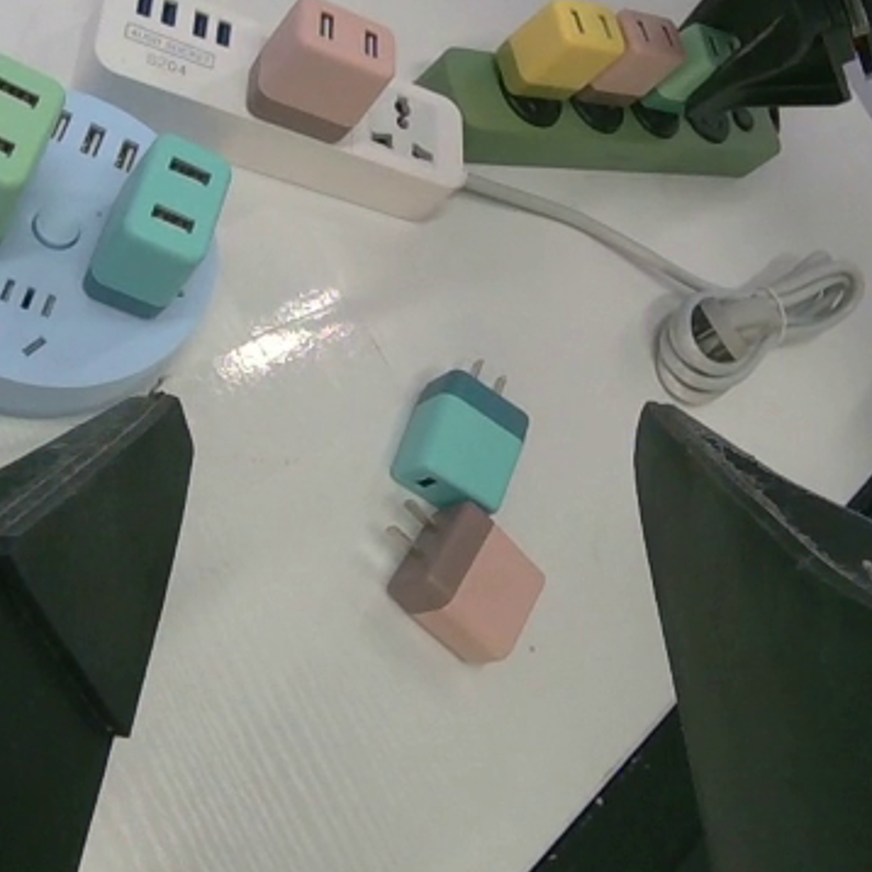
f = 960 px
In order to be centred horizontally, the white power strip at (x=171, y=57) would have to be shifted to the right.
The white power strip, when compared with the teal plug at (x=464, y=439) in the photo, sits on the left.
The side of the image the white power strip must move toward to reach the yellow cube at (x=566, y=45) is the right.
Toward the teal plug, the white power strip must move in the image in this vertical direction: down.
